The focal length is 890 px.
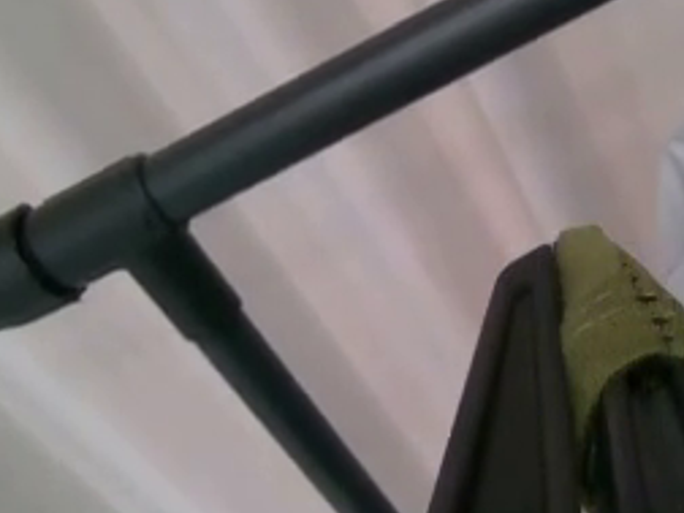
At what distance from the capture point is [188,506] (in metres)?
1.20

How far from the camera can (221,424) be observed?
43.94 inches

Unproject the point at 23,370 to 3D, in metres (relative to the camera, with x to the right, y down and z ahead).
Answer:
(-0.360, 0.135, 1.081)

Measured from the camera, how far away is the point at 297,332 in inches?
42.27

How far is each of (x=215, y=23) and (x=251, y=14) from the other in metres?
0.04

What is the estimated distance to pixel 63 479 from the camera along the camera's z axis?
1.17m

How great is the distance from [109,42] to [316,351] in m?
0.42

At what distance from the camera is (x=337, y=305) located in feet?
3.50

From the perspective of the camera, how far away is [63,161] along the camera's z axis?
0.94 meters

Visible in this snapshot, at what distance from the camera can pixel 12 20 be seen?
859 millimetres

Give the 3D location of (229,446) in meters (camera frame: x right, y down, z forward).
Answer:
(-0.137, 0.244, 1.143)

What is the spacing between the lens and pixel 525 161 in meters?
0.99

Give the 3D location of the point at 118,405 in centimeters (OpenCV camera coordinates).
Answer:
(-26.2, 18.3, 110.9)

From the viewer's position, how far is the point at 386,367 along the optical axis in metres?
1.12

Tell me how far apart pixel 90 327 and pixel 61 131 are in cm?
23.2
